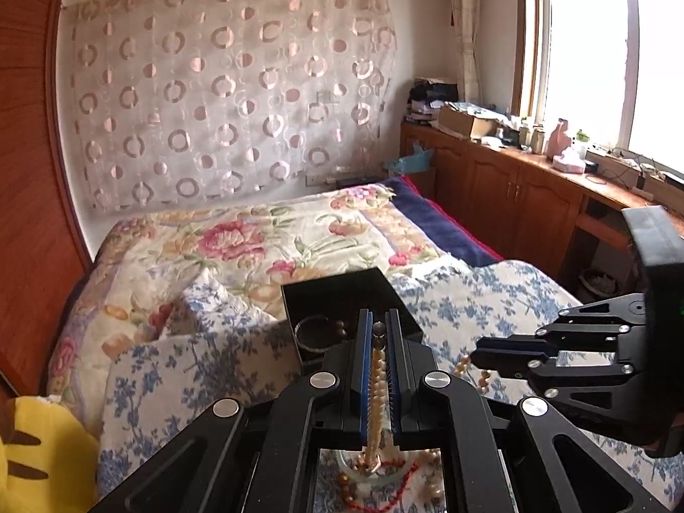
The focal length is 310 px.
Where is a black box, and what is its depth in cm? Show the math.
Location: (338, 297)
Edge pixels: (283, 302), (404, 305)
Size in the image = sqrt((404 - 283)**2 + (305 - 302)**2) = 121 px
True size ~ 14.7 cm
Distance from the camera = focal length * true size / size in the image = 310 * 14.7 / 121 = 37.7 cm
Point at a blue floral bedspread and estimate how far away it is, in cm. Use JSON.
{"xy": [163, 382], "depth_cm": 27.3}
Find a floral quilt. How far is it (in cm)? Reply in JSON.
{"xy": [256, 249], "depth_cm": 106.1}
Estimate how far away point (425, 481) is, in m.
0.216
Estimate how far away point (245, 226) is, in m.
1.196
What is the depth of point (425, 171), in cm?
201.4
